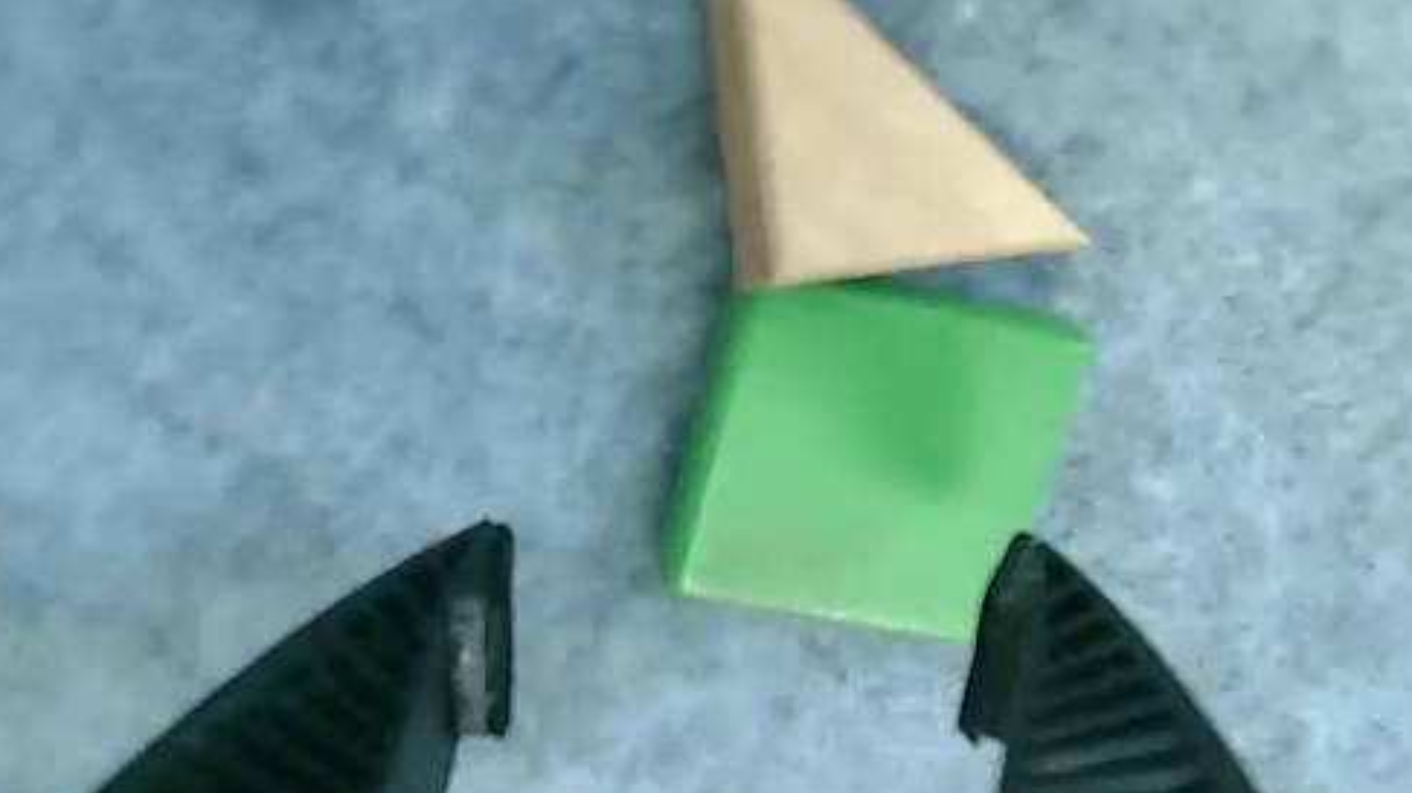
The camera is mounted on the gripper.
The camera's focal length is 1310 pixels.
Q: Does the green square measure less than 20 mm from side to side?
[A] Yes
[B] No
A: B
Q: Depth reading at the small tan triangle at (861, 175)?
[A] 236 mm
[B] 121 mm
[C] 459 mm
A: B
